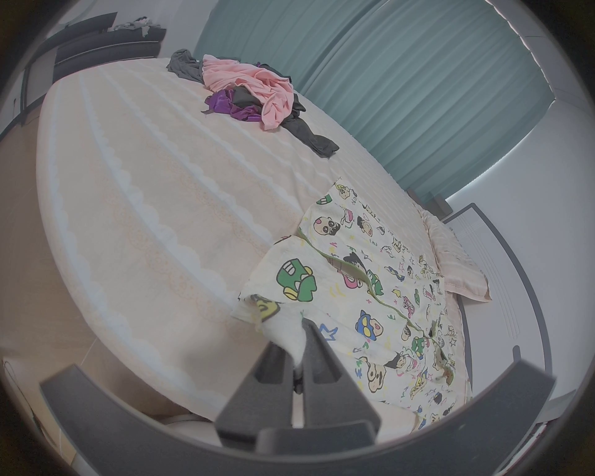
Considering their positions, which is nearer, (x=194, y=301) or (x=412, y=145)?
(x=194, y=301)

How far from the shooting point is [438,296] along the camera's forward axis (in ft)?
1.296

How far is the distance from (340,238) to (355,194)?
0.580 feet

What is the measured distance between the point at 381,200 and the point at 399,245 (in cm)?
20.3

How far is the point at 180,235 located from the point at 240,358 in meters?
0.115

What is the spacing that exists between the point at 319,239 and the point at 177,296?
0.173m

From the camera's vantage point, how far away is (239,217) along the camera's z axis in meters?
0.170

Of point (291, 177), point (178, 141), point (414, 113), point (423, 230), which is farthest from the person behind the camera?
point (414, 113)

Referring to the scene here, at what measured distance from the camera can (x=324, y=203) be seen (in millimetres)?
239

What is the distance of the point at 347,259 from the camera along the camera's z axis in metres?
0.212

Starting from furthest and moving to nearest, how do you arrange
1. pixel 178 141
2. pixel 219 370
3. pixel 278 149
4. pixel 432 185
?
pixel 432 185, pixel 278 149, pixel 178 141, pixel 219 370

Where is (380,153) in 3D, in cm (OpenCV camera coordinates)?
(78.1, -78.4, 129.1)

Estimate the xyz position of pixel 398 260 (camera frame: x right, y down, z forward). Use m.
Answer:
(0.234, 0.051, 0.329)

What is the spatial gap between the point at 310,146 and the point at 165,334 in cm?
46.4

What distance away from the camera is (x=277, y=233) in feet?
0.620

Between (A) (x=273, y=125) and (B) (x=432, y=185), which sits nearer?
(A) (x=273, y=125)

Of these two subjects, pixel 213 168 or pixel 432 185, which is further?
pixel 432 185

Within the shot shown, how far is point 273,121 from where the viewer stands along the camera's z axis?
310 millimetres

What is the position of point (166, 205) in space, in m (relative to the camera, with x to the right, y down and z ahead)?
(-0.126, -0.031, 0.128)

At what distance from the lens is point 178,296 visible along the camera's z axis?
102 mm

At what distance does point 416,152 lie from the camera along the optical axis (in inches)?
45.38

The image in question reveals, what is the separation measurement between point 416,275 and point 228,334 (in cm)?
45.3

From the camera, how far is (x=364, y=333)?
17.7 cm
